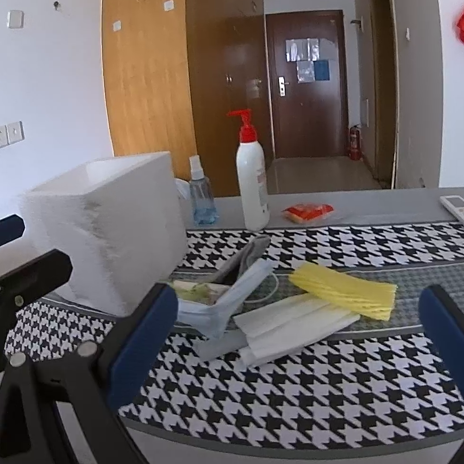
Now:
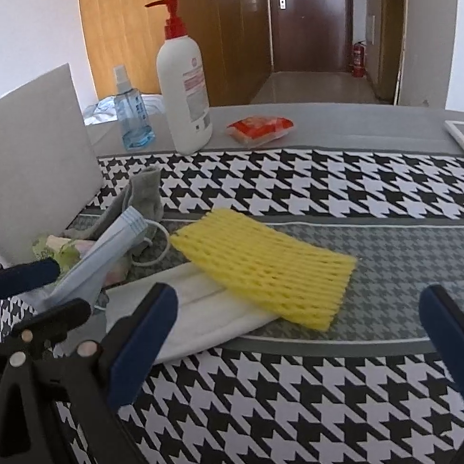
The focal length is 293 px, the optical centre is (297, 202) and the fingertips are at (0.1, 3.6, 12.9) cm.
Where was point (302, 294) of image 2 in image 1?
[372, 305]
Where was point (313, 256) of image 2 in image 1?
[372, 285]
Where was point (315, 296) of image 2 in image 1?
[380, 302]
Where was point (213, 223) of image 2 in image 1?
[308, 271]
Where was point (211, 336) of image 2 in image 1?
[321, 332]
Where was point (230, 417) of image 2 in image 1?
[342, 374]
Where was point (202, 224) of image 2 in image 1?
[302, 271]
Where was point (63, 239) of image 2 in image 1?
[189, 283]
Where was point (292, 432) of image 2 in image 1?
[381, 376]
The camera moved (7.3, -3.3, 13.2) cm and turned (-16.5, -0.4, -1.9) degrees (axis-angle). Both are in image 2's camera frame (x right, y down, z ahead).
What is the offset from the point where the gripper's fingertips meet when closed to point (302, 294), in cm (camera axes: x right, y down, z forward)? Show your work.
In image 1: (372, 305)
Lens distortion: too large to triangulate
Depth ≈ 16.4 cm
Right of the camera ≈ 0.3 cm
Down from the camera ≈ 5.4 cm
From the fingertips = (right, down, depth) − fingertips = (0.3, 5.4, 16.4) − (0.1, 3.6, 12.9) = (0.2, 1.8, 3.5) cm
Between the fingers? no
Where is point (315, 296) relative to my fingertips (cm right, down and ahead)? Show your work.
In image 1: (380, 302)
Lens distortion: too large to triangulate
Depth ≈ 16.4 cm
Right of the camera ≈ 1.0 cm
Down from the camera ≈ 5.5 cm
From the fingertips = (right, down, depth) − fingertips = (1.0, 5.5, 16.4) − (0.1, 3.6, 12.9) = (0.9, 1.9, 3.5) cm
Between the fingers? no
